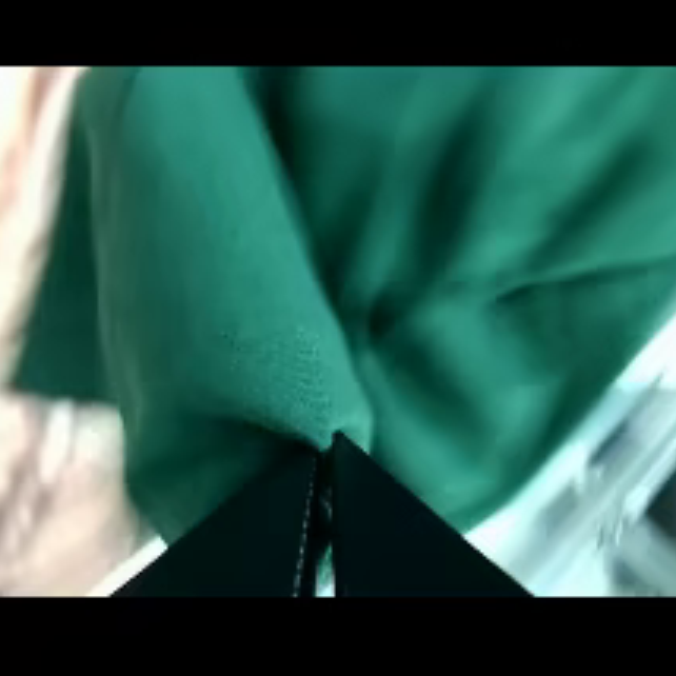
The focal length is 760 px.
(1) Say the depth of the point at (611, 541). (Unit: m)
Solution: 0.563m
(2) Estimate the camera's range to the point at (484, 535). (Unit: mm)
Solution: 487mm
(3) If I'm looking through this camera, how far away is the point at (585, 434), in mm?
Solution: 549mm
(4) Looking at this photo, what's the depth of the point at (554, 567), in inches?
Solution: 21.7in
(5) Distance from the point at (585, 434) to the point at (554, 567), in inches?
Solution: 3.9in
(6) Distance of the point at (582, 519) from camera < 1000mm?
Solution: yes
